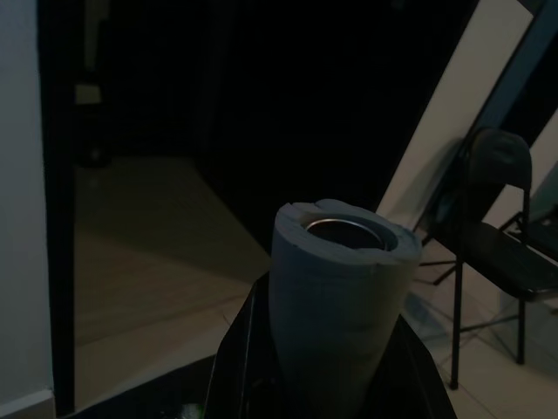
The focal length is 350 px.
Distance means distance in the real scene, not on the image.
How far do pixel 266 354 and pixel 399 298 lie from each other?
2.6 centimetres

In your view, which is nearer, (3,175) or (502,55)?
(3,175)

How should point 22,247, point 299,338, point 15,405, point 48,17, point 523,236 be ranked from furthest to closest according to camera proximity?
point 523,236 → point 15,405 → point 22,247 → point 48,17 → point 299,338

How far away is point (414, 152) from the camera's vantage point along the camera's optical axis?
36.46 inches

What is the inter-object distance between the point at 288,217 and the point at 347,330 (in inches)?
0.92

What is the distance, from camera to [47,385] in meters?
0.600

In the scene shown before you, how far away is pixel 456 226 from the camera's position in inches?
39.97

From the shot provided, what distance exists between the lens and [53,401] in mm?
617

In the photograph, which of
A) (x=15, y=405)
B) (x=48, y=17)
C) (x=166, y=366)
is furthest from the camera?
(x=166, y=366)

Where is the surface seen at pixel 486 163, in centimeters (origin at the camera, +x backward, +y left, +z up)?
(-101.6, -61.0, 12.2)

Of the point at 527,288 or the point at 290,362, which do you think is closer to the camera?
the point at 290,362

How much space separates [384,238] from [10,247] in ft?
1.687

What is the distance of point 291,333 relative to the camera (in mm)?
63

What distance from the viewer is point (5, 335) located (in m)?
0.501

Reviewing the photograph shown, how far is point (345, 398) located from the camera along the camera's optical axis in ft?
0.213

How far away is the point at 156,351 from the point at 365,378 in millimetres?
875

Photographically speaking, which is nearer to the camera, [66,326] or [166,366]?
[66,326]

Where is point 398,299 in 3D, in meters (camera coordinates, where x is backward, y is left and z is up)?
(-0.063, -0.022, -0.017)

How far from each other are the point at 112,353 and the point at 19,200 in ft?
1.685

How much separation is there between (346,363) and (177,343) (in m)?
0.890

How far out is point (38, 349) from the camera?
1.800ft

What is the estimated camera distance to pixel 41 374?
580mm

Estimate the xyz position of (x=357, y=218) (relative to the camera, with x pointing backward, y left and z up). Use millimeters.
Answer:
(-76, -17, -3)
